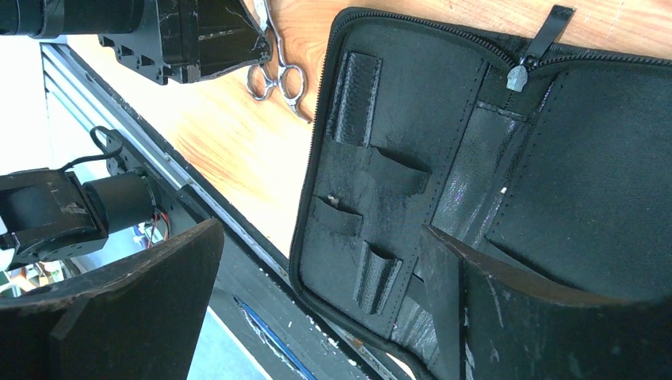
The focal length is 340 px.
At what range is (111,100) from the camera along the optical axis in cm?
42.2

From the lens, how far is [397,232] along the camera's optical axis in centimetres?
22.2

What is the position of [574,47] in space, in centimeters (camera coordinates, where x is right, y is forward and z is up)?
(10.4, 14.4, 6.1)

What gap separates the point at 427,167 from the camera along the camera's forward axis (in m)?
0.20

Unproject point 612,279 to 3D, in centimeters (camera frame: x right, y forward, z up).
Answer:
(12.1, 14.6, -4.0)

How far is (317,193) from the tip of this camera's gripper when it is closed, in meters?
0.10

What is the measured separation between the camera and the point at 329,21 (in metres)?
0.22

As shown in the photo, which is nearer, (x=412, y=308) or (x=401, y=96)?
(x=401, y=96)

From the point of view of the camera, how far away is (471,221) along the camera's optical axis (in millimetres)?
190

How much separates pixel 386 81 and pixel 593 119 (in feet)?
0.33

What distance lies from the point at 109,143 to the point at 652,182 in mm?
508

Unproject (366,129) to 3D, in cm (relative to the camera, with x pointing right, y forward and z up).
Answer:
(2.1, 21.0, 3.6)

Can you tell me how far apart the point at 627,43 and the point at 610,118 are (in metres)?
0.03

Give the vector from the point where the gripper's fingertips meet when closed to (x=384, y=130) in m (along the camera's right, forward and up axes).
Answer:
(0.037, 0.056, 0.053)

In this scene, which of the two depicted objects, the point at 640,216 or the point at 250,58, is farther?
the point at 250,58

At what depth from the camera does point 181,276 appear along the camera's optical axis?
110 millimetres

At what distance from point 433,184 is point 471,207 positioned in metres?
0.02

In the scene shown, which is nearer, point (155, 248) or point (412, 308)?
point (155, 248)

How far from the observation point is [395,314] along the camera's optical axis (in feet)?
0.79

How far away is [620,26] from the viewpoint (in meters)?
0.14

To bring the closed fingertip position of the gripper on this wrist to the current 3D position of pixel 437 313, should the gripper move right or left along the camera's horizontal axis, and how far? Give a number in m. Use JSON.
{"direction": "right", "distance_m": 0.043}

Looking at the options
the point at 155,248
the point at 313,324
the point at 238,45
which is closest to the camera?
the point at 155,248

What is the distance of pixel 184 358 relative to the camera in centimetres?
11.2

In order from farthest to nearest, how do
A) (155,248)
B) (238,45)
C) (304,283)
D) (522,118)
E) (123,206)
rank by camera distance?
1. (123,206)
2. (304,283)
3. (238,45)
4. (522,118)
5. (155,248)

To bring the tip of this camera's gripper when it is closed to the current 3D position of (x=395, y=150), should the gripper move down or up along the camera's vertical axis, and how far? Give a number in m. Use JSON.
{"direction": "up", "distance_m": 0.041}

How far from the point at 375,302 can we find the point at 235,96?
201 mm

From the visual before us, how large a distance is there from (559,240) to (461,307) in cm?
9.5
